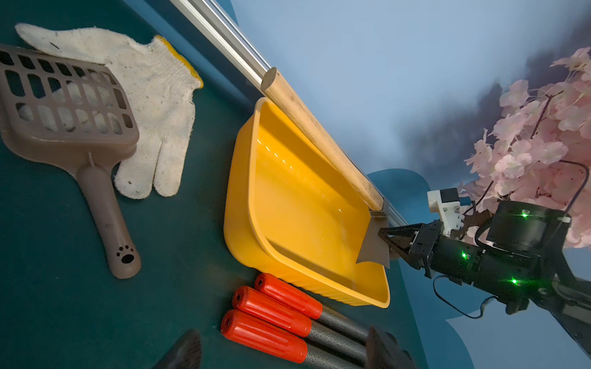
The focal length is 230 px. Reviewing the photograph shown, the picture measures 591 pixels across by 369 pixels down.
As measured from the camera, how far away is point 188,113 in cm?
28.1

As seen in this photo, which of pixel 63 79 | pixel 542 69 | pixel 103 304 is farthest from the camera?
pixel 542 69

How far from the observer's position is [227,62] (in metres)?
0.359

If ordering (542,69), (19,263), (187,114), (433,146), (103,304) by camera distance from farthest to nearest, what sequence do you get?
(433,146) > (542,69) > (187,114) > (103,304) > (19,263)

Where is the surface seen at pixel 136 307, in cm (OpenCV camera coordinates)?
(-12.5, 9.0, 16.8)

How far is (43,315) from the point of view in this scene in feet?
0.422

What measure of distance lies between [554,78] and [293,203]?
19.57 inches

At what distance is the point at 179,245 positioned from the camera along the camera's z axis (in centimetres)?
21.5

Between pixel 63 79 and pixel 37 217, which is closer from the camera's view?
pixel 37 217

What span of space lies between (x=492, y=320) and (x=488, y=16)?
692 millimetres

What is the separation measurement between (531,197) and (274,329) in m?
0.472

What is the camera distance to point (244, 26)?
342 mm

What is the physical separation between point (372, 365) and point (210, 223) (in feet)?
0.696

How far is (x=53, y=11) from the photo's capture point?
0.214m

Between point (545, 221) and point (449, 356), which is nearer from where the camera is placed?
point (545, 221)

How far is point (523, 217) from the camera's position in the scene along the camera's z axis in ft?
1.004

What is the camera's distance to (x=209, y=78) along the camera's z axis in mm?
365

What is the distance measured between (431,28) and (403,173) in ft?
1.022

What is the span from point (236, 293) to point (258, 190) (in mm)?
146

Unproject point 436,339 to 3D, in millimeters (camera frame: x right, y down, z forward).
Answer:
(422, 438, 682)

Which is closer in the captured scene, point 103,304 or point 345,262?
point 103,304

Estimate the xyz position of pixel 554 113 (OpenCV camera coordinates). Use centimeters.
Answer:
(40.1, -10.2, 38.8)

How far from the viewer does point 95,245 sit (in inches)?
6.44
